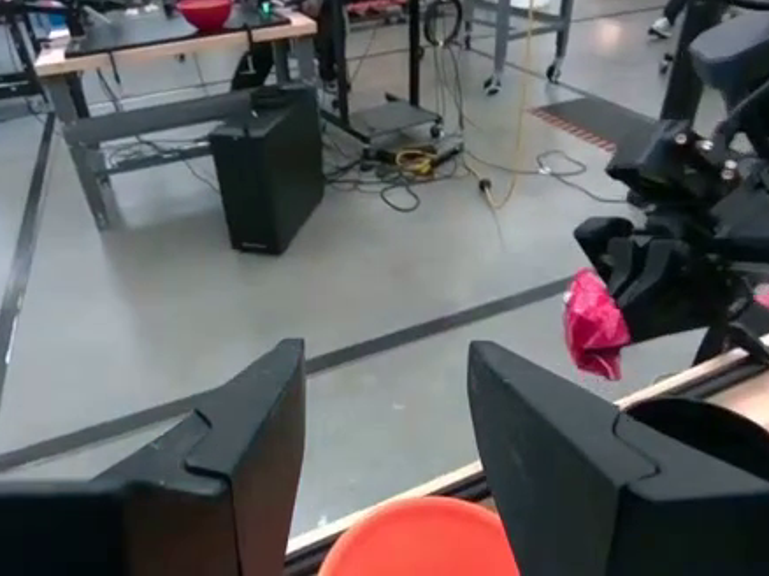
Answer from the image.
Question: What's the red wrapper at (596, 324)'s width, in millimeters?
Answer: 36 mm

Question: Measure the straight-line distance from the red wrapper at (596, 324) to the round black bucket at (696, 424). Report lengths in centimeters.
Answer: 28.4 cm

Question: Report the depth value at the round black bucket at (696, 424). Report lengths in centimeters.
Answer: 52.1 cm

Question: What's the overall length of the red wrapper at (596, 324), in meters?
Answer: 0.062 m

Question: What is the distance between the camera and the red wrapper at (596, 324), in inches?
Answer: 13.1 in

